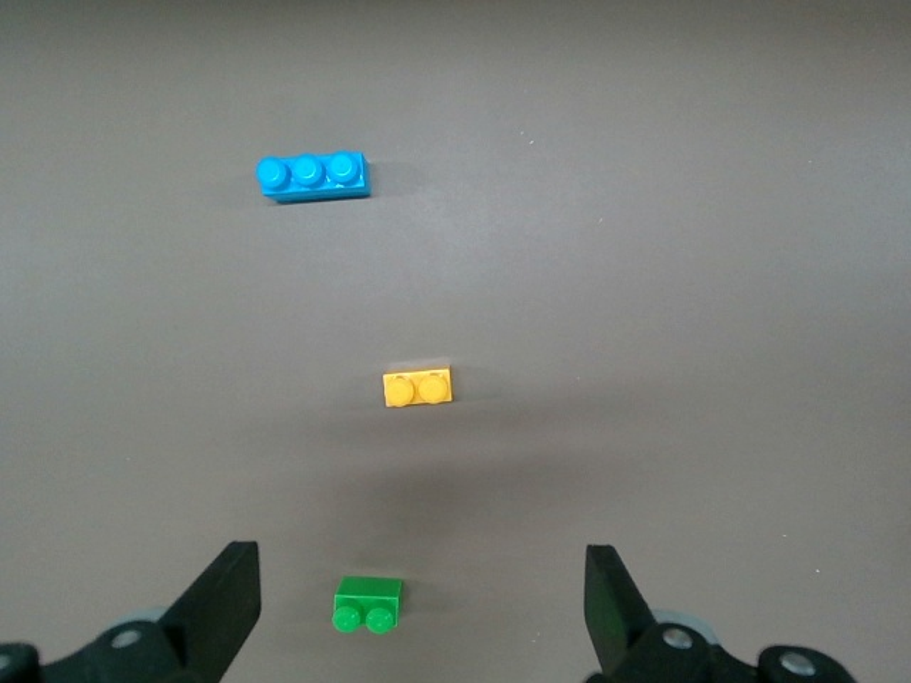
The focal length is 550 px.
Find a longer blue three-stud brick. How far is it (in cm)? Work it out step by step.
Location: (308, 177)
Edges: (260, 181), (367, 172)
Size in the image = sqrt((367 - 260)^2 + (181 - 172)^2) = 107 px
Physical size: about 9.5 cm
Depth = focal length * physical size / size in the image = 550 * 9.5 / 107 = 48.8 cm
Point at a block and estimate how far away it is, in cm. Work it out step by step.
Location: (367, 601)
Edges: (334, 603), (398, 607)
Size in the image = sqrt((398 - 334)^2 + (607 - 603)^2) = 64 px
Physical size: about 6.2 cm
Depth = focal length * physical size / size in the image = 550 * 6.2 / 64 = 53.3 cm
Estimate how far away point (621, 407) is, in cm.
55.6
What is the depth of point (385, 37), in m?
0.517
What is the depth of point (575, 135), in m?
0.528
